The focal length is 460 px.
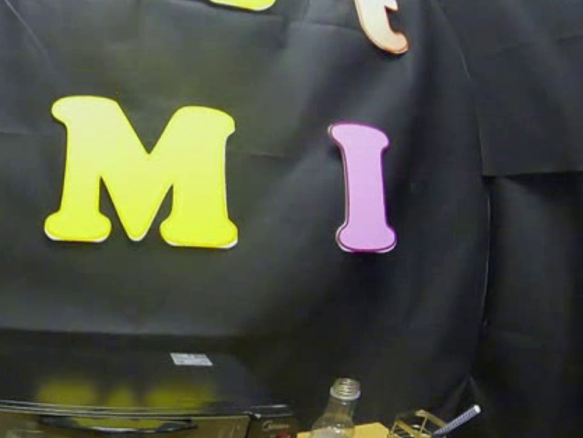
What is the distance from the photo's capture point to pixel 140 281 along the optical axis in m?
0.688

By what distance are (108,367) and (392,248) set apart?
0.659m

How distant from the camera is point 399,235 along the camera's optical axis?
0.962 metres

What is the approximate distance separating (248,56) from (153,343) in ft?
2.170

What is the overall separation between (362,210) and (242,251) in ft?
0.919

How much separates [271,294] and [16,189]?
486 millimetres

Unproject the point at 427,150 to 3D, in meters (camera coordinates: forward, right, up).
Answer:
(1.031, 0.341, 0.182)

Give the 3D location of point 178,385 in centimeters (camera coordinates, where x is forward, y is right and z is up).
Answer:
(40.8, -10.3, -18.7)

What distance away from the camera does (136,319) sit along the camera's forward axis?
2.209ft

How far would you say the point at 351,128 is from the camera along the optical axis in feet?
3.076

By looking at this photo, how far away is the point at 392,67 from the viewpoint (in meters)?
1.042

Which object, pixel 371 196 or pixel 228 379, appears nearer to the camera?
pixel 228 379

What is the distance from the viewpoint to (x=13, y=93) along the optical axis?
61.6cm

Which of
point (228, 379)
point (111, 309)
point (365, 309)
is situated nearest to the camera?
point (228, 379)

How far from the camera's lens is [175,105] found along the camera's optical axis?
0.782m

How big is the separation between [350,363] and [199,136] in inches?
22.67

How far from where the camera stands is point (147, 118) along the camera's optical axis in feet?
2.458

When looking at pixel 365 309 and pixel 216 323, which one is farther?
pixel 365 309

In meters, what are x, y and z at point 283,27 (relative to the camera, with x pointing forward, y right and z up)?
(0.952, 0.030, 0.484)

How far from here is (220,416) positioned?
1.141ft

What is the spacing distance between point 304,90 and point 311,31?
19.5 centimetres

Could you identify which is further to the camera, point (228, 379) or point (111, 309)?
point (111, 309)

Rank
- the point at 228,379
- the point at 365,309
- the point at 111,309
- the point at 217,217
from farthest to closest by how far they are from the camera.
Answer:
the point at 365,309, the point at 217,217, the point at 111,309, the point at 228,379
